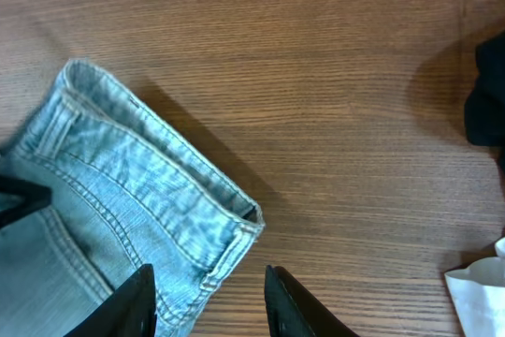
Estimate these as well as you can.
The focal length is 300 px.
Query: Would the gripper still be short of the white cloth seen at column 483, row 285 after advancing 5.3 centimeters in the direction it points? Answer in JSON.
Result: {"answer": true}
Query: Lateral shift needed to align the end effector with the white cloth? (in cm) Answer in JSON. Use signs: + is right.
Result: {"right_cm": 17.8}
Query: From the wrist camera, does the black garment seen at column 493, row 99 show up left or right of the gripper? Answer in JSON.
Result: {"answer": "right"}
Query: If we only count the gripper's forward direction, how far is the black garment seen at column 493, row 99 from the fingertips? (in cm) Answer in JSON.
Result: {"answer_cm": 12.1}
